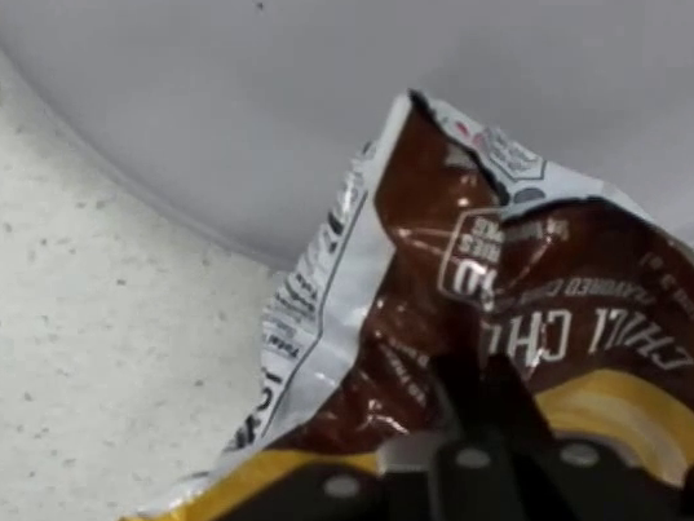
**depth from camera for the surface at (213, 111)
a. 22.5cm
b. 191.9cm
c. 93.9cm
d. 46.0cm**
a

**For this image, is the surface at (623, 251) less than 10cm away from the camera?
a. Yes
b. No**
b

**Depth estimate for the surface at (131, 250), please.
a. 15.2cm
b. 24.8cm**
b

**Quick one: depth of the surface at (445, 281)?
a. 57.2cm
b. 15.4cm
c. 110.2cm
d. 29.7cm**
b

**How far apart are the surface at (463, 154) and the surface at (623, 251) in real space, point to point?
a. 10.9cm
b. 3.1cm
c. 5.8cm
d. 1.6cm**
b

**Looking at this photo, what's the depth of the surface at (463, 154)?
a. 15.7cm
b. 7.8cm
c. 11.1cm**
a

